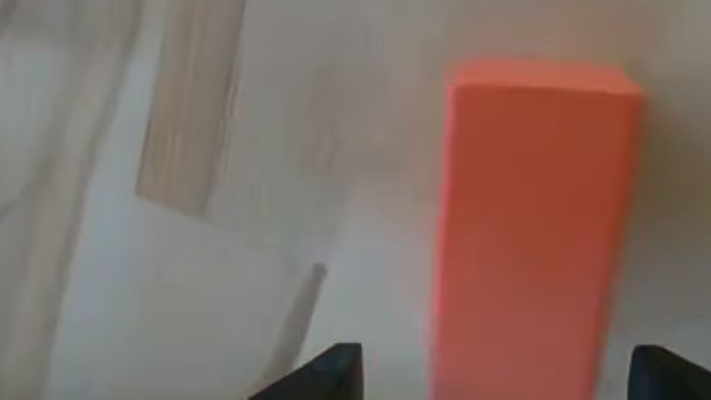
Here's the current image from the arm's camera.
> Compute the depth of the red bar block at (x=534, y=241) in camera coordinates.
Its depth is about 0.101 m.
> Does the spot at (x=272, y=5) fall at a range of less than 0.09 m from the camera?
no
